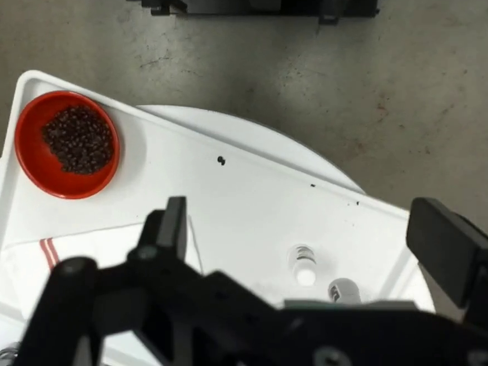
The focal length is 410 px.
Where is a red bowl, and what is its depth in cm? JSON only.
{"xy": [36, 152], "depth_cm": 65.0}
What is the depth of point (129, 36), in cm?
136.3
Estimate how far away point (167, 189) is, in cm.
65.2
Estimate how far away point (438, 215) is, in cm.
13.9
